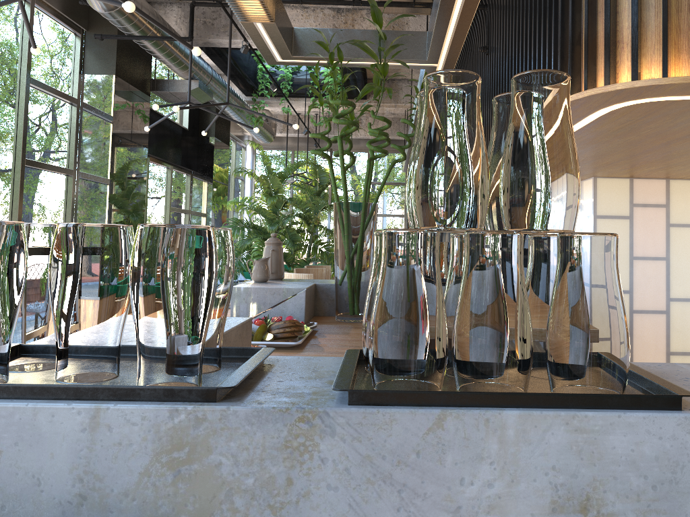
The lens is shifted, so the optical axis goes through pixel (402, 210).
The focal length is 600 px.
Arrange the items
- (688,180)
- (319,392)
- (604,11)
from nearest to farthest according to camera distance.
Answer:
(319,392), (604,11), (688,180)

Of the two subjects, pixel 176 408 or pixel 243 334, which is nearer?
pixel 176 408

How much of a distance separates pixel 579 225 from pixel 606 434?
5152 millimetres

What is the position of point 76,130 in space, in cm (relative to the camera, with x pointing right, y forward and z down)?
(-371, 681, -92)

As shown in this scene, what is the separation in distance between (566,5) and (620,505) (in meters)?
2.51

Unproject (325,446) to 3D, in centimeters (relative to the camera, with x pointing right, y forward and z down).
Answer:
(-9, 68, 27)

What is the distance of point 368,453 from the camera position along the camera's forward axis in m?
0.68

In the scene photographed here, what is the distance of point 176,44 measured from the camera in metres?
6.94

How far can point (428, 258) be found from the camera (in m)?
0.77

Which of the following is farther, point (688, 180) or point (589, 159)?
point (688, 180)

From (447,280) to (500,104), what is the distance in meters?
0.27

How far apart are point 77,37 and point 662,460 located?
7.71 metres

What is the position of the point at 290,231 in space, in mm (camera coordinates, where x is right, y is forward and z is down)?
(-2097, 11205, 398)

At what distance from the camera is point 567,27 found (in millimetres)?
2777

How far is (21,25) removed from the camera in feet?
19.2

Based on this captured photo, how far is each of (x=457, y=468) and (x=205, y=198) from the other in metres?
10.8

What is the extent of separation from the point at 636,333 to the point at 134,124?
20.4 ft

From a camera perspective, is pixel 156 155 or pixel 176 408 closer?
pixel 176 408

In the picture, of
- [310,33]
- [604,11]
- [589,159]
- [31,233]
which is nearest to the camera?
[31,233]

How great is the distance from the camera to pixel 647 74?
2.41 meters

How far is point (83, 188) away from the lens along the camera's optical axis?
6.83 m

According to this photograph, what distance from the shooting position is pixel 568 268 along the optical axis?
761mm

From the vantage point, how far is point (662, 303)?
523 centimetres
